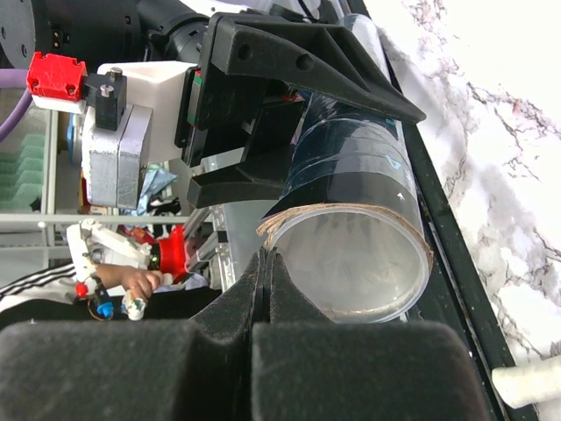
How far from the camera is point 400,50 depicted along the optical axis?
40.4 centimetres

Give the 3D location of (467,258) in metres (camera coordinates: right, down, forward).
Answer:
(0.181, 0.045, 0.335)

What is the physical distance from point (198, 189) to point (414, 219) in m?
0.13

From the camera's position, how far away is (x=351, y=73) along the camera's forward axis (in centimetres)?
19.6

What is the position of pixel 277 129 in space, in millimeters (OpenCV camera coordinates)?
(-4, -57, 238)

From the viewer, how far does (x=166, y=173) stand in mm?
2138

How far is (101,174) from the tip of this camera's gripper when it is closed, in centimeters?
8.4

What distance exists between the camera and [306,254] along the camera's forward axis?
6.31 inches

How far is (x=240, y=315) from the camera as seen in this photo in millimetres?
81

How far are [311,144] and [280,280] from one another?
9.1 centimetres

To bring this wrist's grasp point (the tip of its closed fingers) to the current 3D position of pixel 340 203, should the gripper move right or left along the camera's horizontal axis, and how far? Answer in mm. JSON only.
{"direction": "right", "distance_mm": 28}

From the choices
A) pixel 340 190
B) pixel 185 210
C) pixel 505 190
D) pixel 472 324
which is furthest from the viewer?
pixel 185 210

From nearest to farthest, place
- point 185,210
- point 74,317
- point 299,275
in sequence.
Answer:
1. point 299,275
2. point 74,317
3. point 185,210

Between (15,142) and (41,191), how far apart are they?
14.88 inches

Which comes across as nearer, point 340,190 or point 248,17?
point 340,190

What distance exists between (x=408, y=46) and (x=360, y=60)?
0.23 metres

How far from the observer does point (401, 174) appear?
15.3cm

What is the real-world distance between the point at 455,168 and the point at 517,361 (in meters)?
0.18

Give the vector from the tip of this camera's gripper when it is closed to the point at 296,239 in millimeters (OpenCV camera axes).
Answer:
(12, -7, 7)

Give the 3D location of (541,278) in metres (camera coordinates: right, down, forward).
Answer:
(0.212, 0.054, 0.279)

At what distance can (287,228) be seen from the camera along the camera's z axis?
13.8cm

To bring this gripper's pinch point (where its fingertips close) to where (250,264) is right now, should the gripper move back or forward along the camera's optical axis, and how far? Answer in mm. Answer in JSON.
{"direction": "back", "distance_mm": 23}

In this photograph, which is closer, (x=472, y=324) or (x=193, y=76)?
(x=193, y=76)

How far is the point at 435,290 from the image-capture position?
1.192 feet

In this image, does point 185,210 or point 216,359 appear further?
point 185,210

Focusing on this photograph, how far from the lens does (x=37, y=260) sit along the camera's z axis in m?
2.10

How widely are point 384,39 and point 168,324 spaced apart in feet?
1.55
